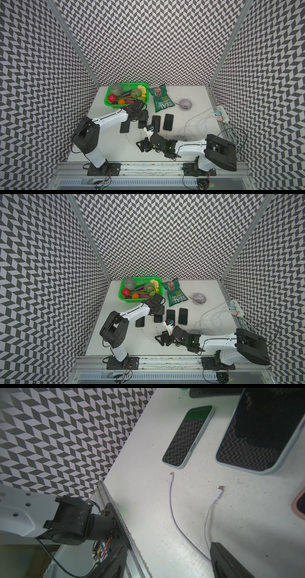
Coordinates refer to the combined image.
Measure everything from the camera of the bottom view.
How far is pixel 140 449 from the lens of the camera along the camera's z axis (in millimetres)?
387

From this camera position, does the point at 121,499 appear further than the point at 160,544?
Yes

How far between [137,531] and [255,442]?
10.56 inches

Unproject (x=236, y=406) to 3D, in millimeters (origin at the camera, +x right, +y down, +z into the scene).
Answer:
(135, -127, 181)

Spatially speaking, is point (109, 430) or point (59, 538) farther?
point (109, 430)

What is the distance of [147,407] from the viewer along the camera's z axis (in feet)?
1.58

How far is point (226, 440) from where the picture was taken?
0.603 ft

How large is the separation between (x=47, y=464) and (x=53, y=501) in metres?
0.32

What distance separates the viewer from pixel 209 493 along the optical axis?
0.18 metres

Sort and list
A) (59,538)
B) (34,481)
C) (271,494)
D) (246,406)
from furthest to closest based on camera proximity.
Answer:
1. (34,481)
2. (59,538)
3. (246,406)
4. (271,494)

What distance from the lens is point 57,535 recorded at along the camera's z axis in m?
0.20

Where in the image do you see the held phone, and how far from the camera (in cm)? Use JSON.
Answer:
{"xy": [259, 431], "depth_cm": 15.2}

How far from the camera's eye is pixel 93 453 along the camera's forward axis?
0.47m

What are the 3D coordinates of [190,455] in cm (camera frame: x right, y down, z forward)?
(7.1, -6.1, 23.1)

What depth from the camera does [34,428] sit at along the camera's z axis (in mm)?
351

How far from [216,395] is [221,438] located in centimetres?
11.8

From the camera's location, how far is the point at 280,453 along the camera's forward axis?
5.28 inches

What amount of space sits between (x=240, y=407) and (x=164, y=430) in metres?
0.20
